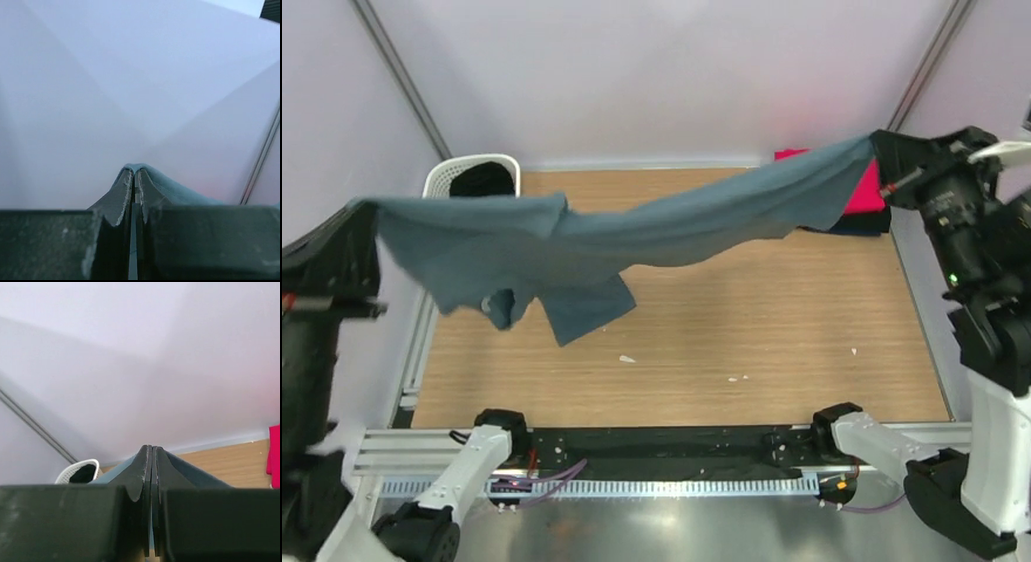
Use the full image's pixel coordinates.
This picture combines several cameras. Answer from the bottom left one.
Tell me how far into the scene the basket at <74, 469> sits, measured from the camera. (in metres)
1.084
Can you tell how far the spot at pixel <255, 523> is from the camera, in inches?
1.2
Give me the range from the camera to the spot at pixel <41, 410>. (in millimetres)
987
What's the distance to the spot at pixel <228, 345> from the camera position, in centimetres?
61.7
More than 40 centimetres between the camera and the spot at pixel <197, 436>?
yes
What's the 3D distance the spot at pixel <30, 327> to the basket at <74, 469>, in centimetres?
61.7
